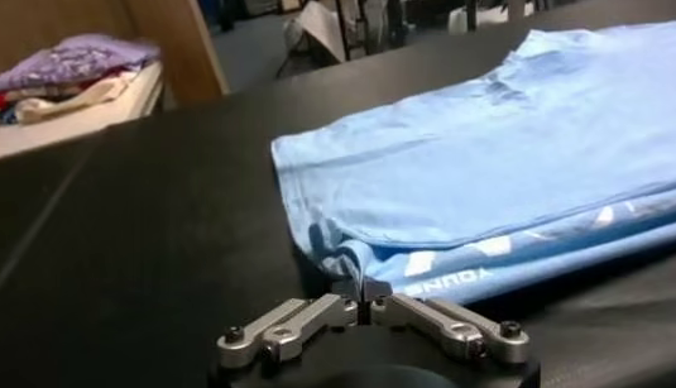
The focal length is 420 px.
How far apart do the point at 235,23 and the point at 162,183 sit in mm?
5908

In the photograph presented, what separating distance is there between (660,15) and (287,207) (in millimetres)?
605

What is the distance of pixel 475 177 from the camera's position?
330 millimetres

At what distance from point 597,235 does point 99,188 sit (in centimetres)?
47.6

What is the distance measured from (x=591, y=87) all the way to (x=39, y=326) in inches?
20.71

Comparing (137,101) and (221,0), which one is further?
(221,0)

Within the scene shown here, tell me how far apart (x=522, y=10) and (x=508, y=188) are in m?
1.741

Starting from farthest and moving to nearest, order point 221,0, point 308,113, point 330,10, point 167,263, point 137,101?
point 221,0 > point 330,10 > point 137,101 > point 308,113 > point 167,263

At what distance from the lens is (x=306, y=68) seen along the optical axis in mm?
3383

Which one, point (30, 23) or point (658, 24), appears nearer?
point (658, 24)

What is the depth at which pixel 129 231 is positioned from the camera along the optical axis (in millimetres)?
377

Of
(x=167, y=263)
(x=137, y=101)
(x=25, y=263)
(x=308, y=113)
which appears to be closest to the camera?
(x=167, y=263)

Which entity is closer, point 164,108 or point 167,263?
point 167,263

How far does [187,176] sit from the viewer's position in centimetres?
44.5

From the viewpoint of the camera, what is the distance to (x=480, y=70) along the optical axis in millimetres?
534

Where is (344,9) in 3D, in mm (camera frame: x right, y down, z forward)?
(52, -1513, 3381)

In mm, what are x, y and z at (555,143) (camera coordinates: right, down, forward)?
(185, -43, 348)

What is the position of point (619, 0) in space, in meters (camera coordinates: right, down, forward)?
(0.457, -0.313, 0.656)

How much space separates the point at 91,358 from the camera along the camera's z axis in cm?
26.2

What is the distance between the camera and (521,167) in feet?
1.076

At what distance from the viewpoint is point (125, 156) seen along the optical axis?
0.524 metres

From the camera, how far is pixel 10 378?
0.858 feet

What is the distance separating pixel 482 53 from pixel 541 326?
0.458m
